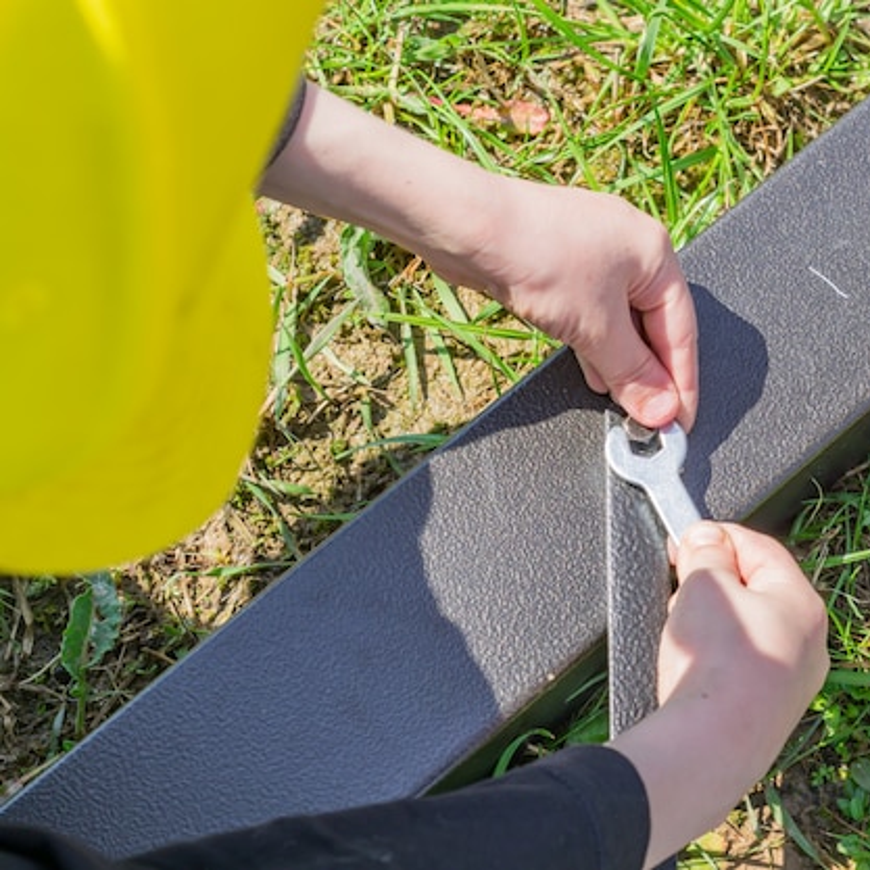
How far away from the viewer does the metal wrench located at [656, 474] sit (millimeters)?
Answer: around 881mm
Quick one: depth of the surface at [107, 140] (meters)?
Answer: around 0.548m
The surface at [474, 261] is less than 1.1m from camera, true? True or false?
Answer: true
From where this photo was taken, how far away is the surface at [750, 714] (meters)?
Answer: around 0.822m
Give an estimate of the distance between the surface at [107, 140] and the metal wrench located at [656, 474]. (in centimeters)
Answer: around 37.7cm
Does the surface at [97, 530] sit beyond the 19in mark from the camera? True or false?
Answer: true
